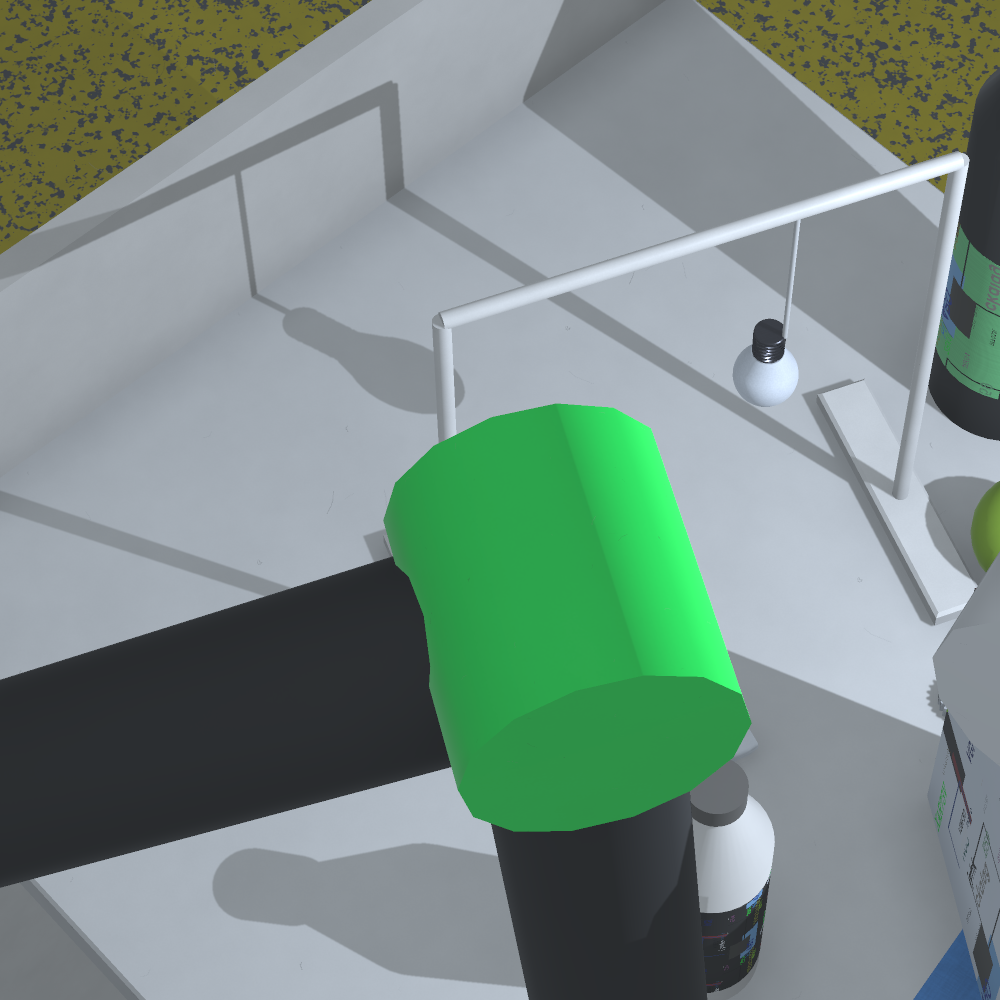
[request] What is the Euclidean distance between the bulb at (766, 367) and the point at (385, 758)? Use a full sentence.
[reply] A string stretched from the bulb at (766, 367) to the point at (385, 758) would measure 0.73 metres.
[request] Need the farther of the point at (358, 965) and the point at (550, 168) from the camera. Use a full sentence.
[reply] As for the point at (358, 965) and the point at (550, 168), the farther away is the point at (550, 168).
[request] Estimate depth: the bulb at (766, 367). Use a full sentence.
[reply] The distance between the camera and the bulb at (766, 367) comes out to 1.53 metres.
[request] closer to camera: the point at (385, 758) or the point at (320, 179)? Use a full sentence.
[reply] The nearer to the camera, of the point at (385, 758) and the point at (320, 179), is the point at (385, 758).
